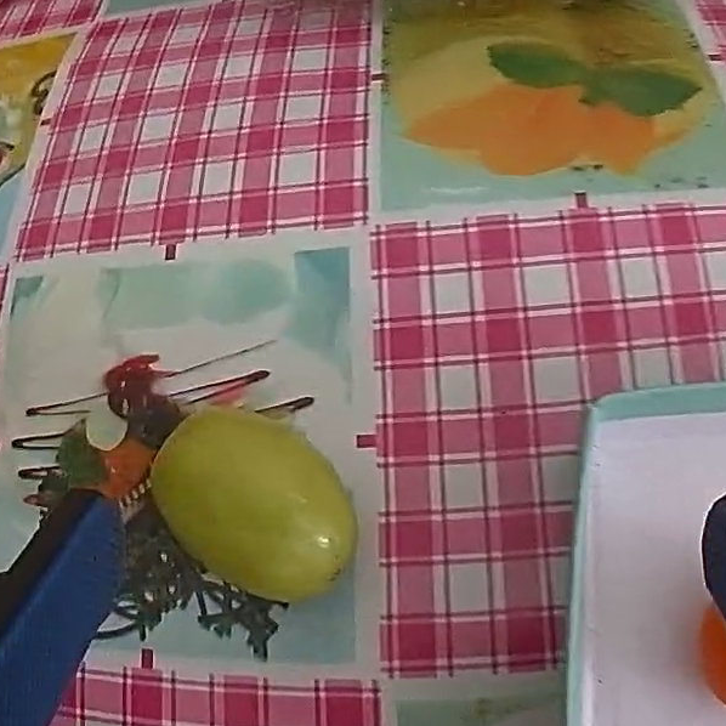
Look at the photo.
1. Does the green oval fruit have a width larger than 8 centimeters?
No.
